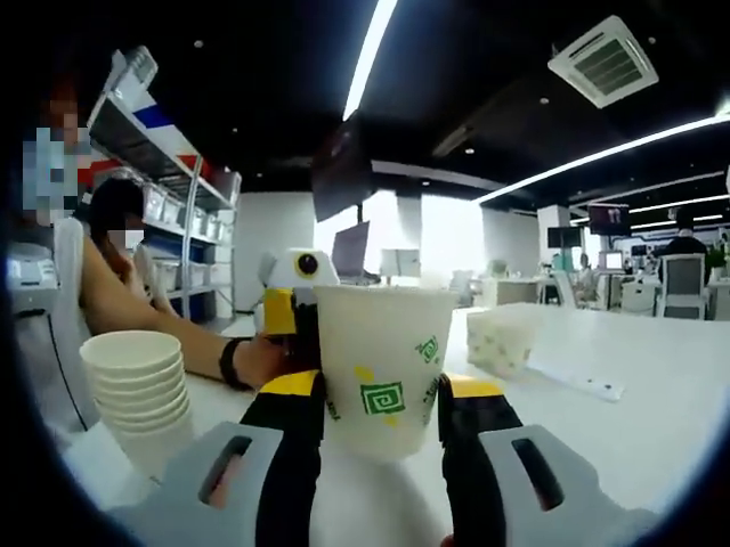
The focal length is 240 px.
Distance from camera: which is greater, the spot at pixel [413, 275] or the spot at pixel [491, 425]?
spot at pixel [413, 275]

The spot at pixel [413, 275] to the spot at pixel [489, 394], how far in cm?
484.6

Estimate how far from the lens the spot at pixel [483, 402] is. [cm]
7.9

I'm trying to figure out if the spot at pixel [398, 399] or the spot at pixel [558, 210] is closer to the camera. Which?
spot at pixel [398, 399]

